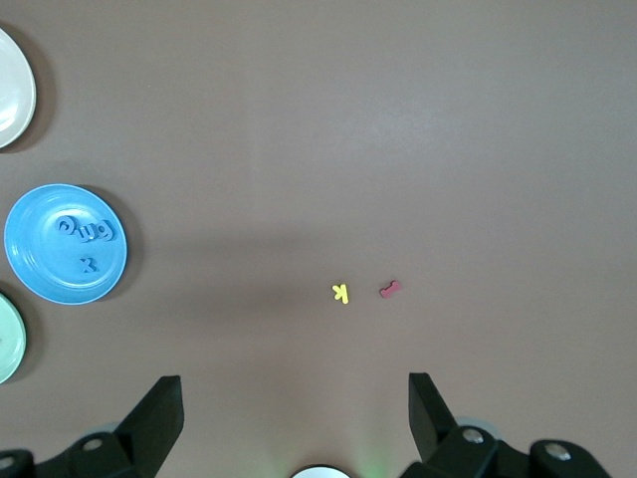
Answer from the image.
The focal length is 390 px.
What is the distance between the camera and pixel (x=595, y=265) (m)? Looks like 0.627 m.
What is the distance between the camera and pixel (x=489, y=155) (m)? Looks like 0.601 m.
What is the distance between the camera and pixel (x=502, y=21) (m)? Looks like 0.567 m.
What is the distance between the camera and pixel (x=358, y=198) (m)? Looks like 0.618 m.
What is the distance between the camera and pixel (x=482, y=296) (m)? Looks like 0.641 m.
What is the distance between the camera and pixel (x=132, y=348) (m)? Looks like 0.671 m.
